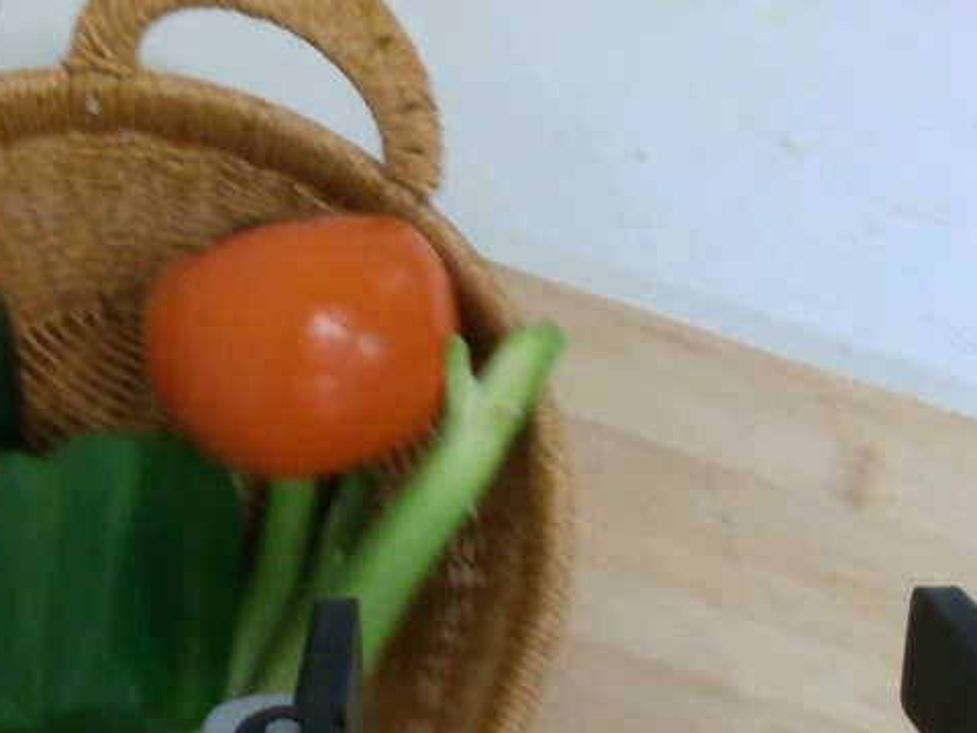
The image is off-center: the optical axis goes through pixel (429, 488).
Prompt: In mm, what is the displacement from the camera's optical center to the green bell pepper? Use the axes x forward, y left, z up.
Response: (306, 83, -19)

